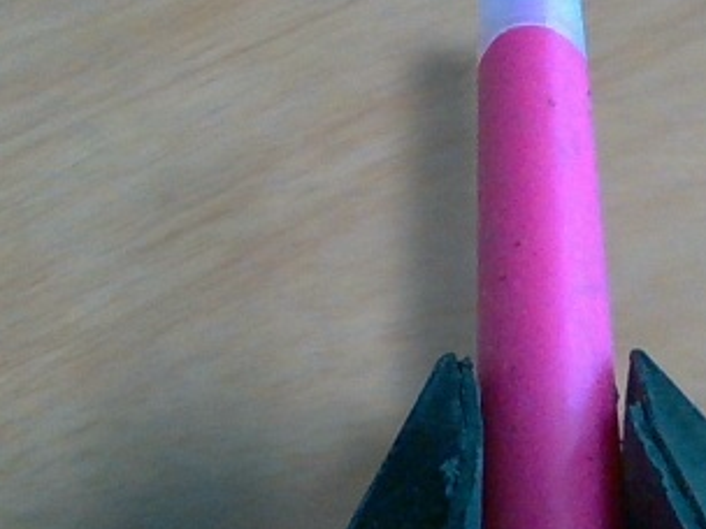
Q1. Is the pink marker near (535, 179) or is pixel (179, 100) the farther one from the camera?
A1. pixel (179, 100)

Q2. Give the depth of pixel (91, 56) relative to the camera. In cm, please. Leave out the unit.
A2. 19.2

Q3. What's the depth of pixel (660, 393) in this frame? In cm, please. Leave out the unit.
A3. 9.0

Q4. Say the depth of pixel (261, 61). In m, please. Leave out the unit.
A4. 0.188

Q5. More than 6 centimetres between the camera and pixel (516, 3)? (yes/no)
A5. yes

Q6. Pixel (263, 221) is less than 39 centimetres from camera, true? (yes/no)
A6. yes

